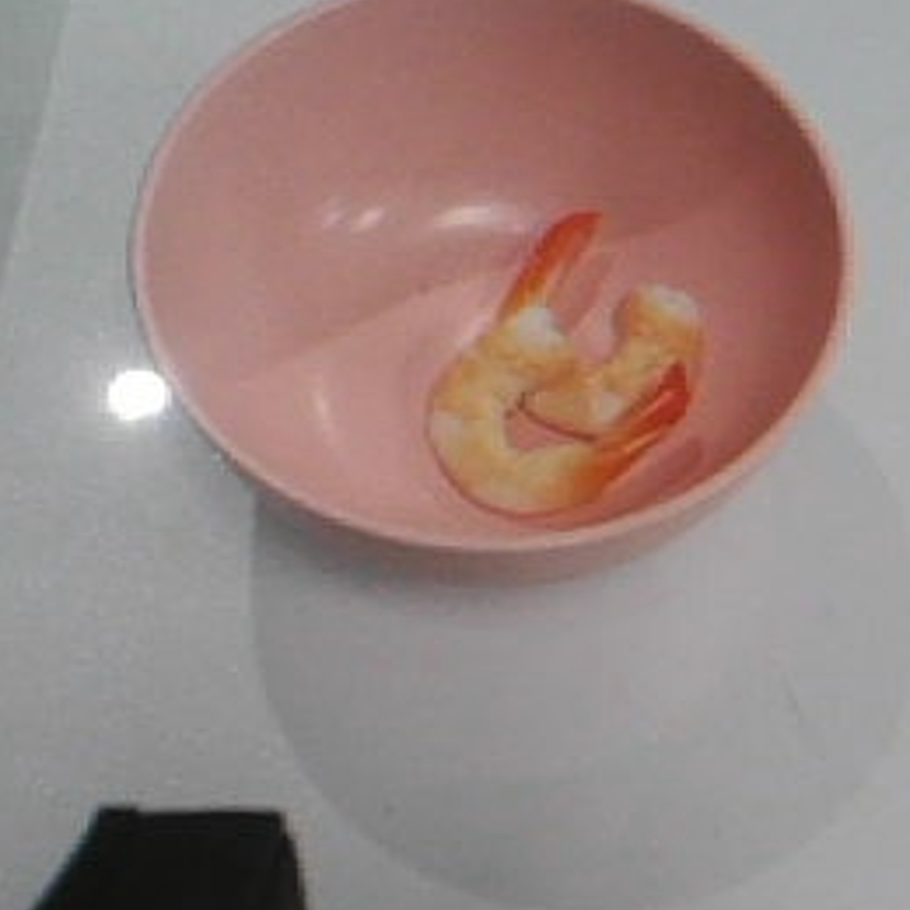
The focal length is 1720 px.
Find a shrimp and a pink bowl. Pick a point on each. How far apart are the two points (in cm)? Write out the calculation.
Shrimp: pixel (516, 355), depth ~ 35.6 cm
Pink bowl: pixel (355, 187), depth ~ 36.4 cm
Offset in the image plane ~ 5.0 cm
Depth offset = 36.4 - 35.6 = 0.8 cm
Distance = sqrt(offset in the image plane**2 + depth offset**2) = sqrt(5.0**2 + 0.8**2) = 5.1 cm
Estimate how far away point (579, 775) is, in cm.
33.1
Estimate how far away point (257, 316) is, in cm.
34.7
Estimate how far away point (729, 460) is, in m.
0.318
